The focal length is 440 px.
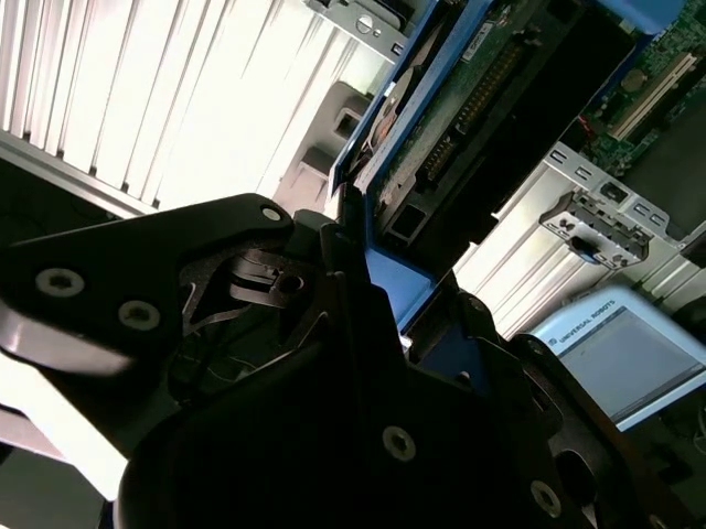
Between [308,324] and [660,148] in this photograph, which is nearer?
[308,324]

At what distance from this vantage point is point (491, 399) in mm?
90

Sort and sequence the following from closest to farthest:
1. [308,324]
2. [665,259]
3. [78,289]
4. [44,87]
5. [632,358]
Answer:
[78,289]
[308,324]
[44,87]
[665,259]
[632,358]

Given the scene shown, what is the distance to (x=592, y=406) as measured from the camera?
108 millimetres

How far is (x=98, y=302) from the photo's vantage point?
0.068m

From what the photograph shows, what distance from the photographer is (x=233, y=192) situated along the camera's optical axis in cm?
51.4

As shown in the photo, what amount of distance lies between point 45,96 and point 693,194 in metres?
0.630

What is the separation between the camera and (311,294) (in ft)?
0.378

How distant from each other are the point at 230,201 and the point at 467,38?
0.292 ft

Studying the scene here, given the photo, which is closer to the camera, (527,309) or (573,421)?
(573,421)

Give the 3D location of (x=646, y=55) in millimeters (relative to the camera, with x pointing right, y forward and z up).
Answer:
(267, 390, 187)

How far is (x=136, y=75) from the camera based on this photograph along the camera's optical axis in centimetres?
45.3

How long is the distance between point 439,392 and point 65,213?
5.600 ft

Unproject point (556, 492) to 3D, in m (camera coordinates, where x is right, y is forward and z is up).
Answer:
(0.035, 0.074, -0.039)

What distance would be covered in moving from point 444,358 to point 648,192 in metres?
0.381

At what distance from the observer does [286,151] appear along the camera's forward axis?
483 mm

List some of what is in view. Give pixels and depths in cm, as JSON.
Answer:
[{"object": "disk", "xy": [473, 109], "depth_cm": 11.8}]

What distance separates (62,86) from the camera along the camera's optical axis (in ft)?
1.524
